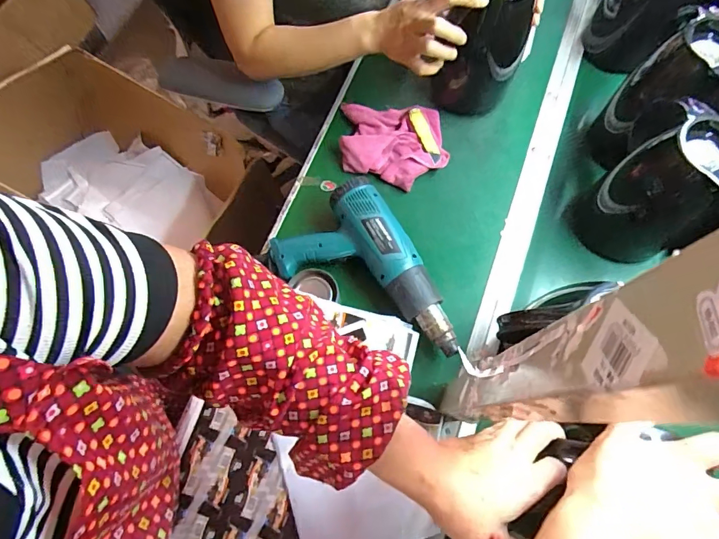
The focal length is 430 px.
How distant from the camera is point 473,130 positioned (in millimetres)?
714

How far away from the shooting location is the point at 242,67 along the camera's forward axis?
0.727 m

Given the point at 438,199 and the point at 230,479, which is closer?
the point at 230,479

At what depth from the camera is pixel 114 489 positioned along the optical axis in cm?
24.9

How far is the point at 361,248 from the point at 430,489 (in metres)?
0.349

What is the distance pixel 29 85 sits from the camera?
1195 mm

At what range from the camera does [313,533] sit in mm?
508

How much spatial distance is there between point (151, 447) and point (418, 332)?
0.353m

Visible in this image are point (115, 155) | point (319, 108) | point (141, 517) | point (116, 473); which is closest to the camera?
point (116, 473)

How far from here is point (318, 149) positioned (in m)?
0.725

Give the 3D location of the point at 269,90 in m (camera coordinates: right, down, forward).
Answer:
(-0.159, -0.317, 0.755)

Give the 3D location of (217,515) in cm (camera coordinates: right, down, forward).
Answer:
(-17.4, 30.1, 52.3)

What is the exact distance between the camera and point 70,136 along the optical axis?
1306 mm

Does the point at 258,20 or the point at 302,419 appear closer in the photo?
the point at 302,419

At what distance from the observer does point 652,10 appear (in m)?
0.669

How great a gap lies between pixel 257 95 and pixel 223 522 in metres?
0.665

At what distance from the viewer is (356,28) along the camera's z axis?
61.4 cm

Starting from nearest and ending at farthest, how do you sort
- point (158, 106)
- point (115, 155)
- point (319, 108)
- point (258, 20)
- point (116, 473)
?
point (116, 473), point (258, 20), point (319, 108), point (158, 106), point (115, 155)

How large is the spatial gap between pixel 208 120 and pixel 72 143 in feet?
1.624

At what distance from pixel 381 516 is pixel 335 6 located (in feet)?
2.628

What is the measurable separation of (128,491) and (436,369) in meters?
0.406

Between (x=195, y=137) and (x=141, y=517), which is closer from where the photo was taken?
(x=141, y=517)

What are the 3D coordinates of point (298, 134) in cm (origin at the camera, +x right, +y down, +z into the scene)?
(-13.8, -30.4, 96.5)
